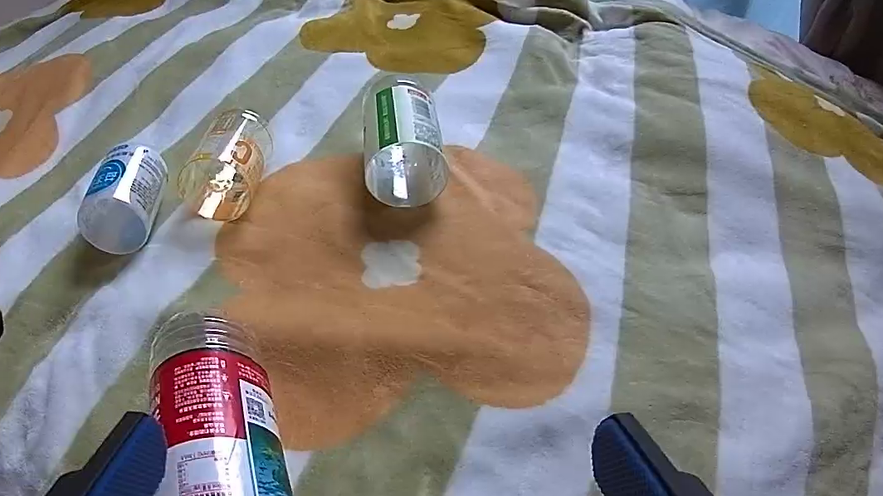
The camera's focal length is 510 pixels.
A vertical partition drawn in the image halfway between the blue-label cup at <124, 200> and the green-label cup at <404, 144> splits the picture in two. Which part holds the blue-label cup at <124, 200>: left or right? left
To push the blue-label cup at <124, 200> away from the green-label cup at <404, 144>, should I put my hand on the left or right side of the blue-label cup at <124, 200>, as seen from the camera? right
Taking x to grow rightward, would the offset dx = x_centre - x_object for the orange-print cup at <226, 177> be negative or positive? positive
